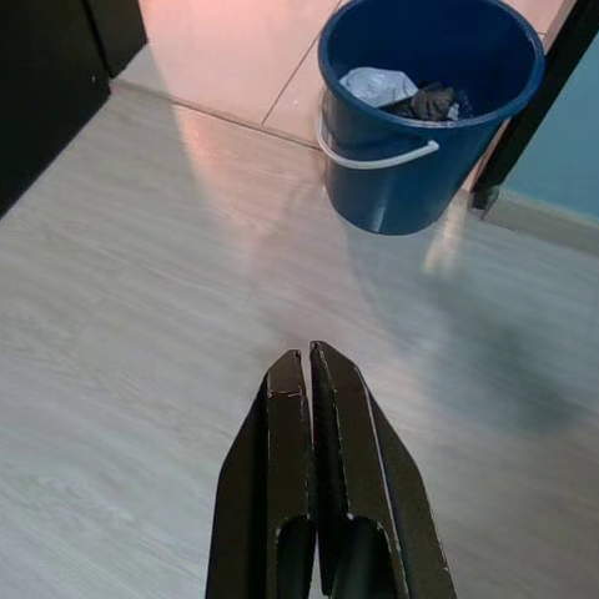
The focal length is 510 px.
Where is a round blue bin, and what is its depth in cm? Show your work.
Position in the image: (397, 169)
Opposite edges: (321, 117), (508, 117)
Size in pixels = 508 − 321 = 187 px
Actual size ≈ 25.2 cm
Distance from the camera = focal length × actual size / size in pixels = 510 × 25.2 / 187 = 68.7 cm
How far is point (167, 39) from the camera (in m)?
1.136
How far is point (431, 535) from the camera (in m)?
0.069
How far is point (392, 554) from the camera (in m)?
0.065
